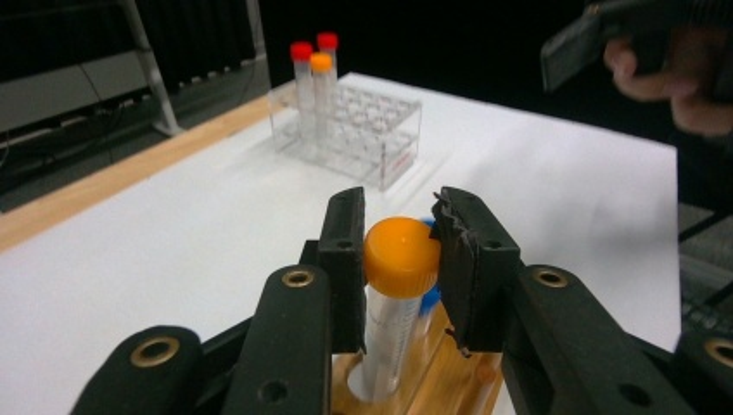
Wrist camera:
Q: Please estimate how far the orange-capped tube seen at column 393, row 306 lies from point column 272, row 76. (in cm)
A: ~165.0 cm
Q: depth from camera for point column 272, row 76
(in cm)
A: ~159.2 cm
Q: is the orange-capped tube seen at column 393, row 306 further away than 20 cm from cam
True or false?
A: False
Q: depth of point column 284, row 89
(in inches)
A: ~16.9 in
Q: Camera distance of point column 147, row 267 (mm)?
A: ~314 mm
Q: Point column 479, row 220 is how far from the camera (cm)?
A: ~7.6 cm
